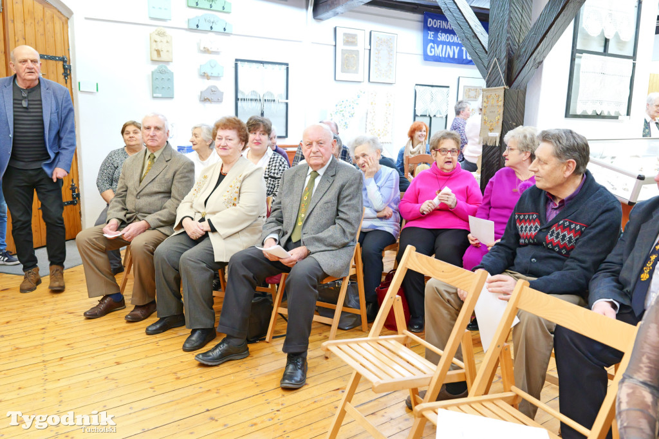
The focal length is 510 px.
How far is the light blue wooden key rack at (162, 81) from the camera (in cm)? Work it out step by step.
Edge pixels: (162, 64), (163, 98)
Physical size ≈ 40.8 cm
Apparent size = √((163 − 162)² + (98 − 64)²) = 34 px
Distance = focal length × physical size / apparent size = 510 × 40.8 / 34 = 612.0 cm
